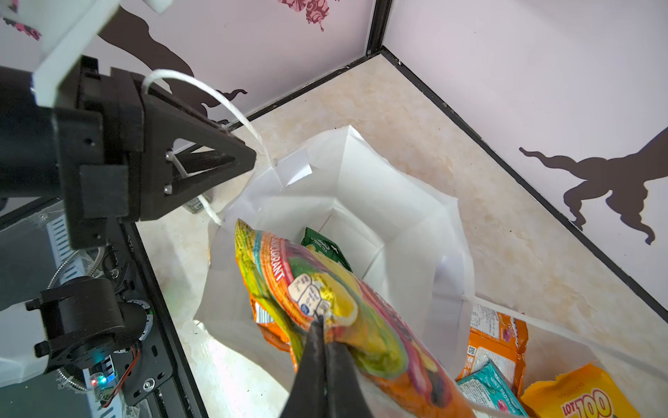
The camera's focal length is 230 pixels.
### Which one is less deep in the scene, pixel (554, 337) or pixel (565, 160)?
pixel (554, 337)

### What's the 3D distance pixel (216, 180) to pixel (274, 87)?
51.6 cm

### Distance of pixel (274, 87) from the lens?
61.4 cm

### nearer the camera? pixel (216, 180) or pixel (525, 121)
pixel (216, 180)

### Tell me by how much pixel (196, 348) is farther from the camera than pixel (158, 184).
23.9 cm

